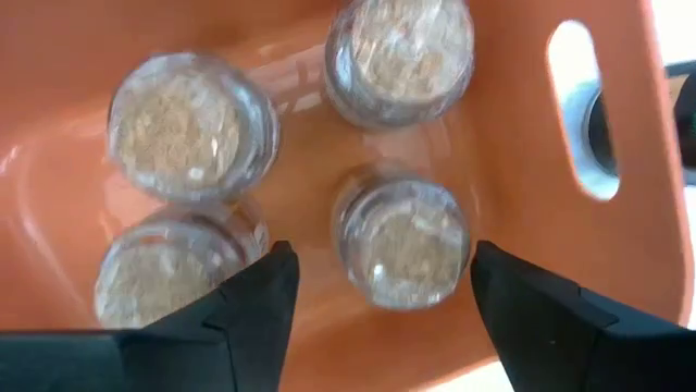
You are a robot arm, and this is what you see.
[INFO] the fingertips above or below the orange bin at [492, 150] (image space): below
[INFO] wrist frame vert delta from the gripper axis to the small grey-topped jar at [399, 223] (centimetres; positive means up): 1.7
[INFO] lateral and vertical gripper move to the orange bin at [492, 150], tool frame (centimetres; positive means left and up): (-4.4, 2.6)
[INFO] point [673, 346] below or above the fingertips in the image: below
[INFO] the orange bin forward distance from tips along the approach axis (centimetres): 3.8
